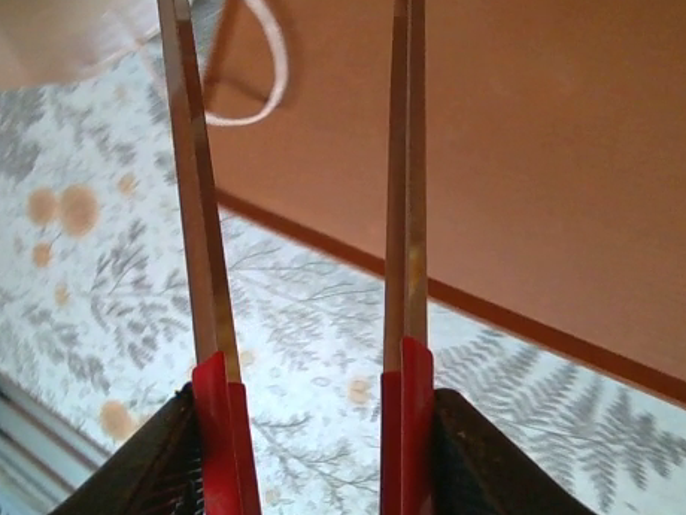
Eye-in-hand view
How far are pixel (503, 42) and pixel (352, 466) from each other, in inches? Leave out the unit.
9.8

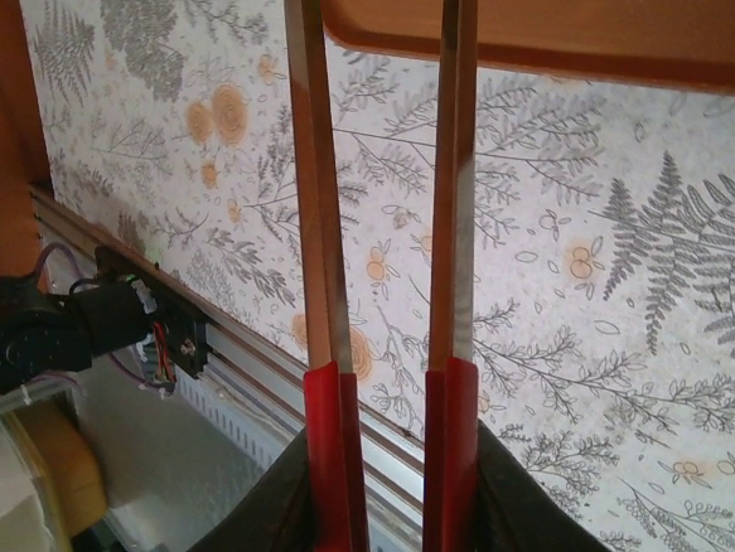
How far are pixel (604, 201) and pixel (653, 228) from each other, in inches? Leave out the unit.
0.8

